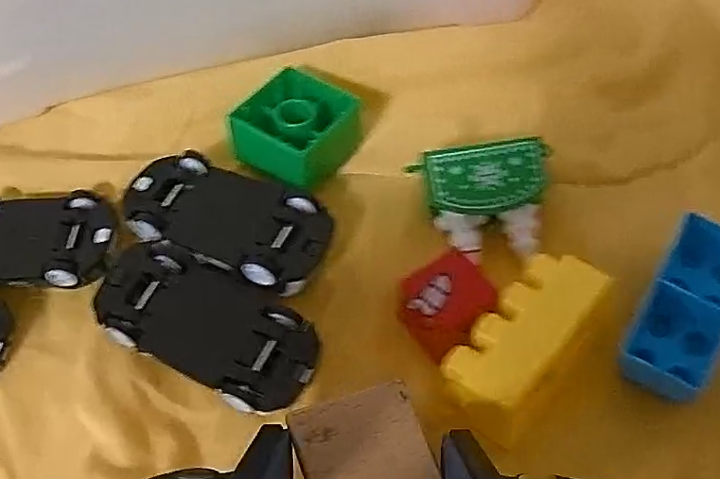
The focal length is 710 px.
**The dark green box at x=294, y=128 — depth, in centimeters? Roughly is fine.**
21 centimeters

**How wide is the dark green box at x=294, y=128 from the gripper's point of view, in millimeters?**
38 millimeters

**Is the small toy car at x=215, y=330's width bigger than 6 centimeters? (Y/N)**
N

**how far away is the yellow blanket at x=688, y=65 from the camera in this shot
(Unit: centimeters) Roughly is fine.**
23 centimeters

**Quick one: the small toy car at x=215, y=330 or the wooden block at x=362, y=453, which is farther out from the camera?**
the small toy car

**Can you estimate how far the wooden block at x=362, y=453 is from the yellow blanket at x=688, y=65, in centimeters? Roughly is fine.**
19 centimeters

